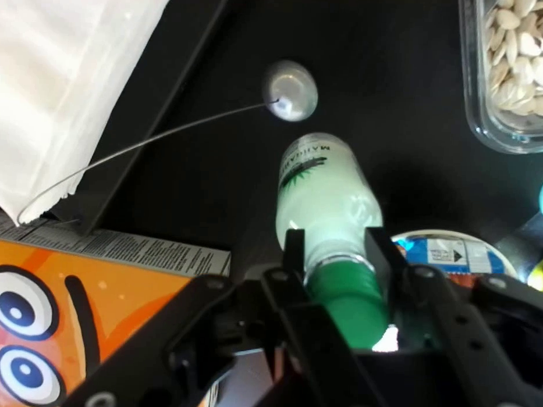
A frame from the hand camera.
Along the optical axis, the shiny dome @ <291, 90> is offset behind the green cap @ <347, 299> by 14 cm.
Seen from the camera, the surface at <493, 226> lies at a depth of 32 cm.
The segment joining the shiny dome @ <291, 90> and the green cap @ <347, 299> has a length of 17 cm.
